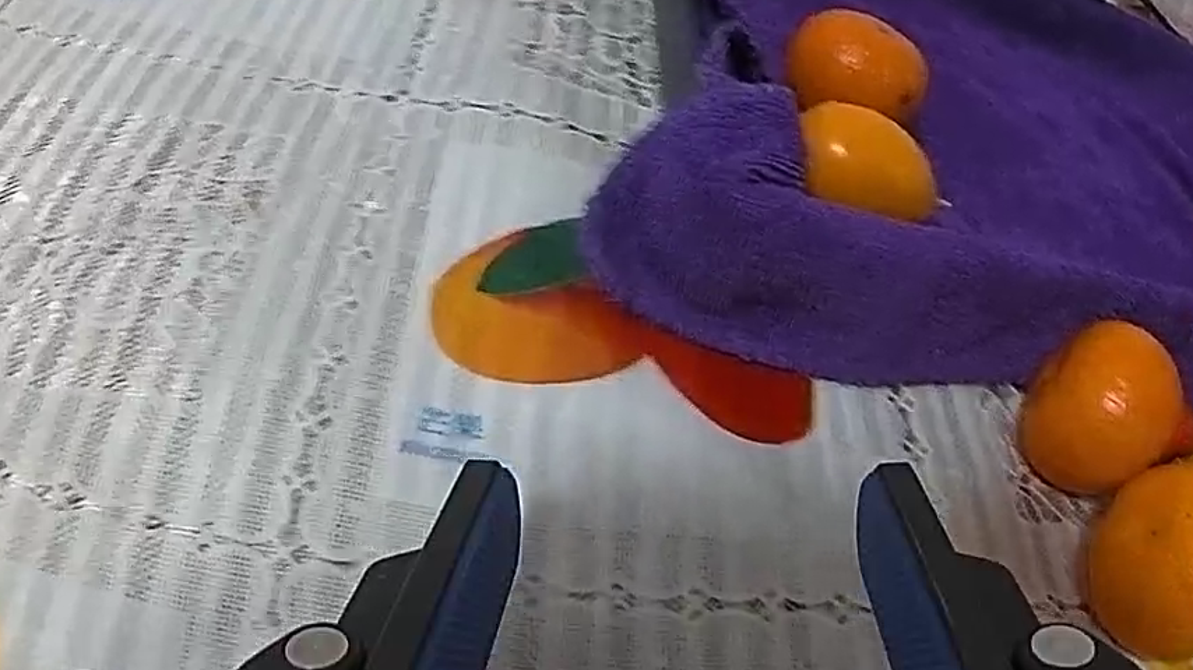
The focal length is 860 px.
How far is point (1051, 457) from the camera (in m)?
0.176
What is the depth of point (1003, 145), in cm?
28.5
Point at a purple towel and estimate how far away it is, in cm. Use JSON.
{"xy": [1079, 136], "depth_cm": 31.6}
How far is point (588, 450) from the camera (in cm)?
15.4
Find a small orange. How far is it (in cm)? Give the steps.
Pixel: (845, 53)
Opposite edges: (785, 52), (927, 74)
Size in the image = sqrt((927 - 785)**2 + (74 - 52)**2) = 144 px
True size ~ 4.2 cm
Distance = focal length * true size / size in the image = 860 * 4.2 / 144 = 25.1 cm
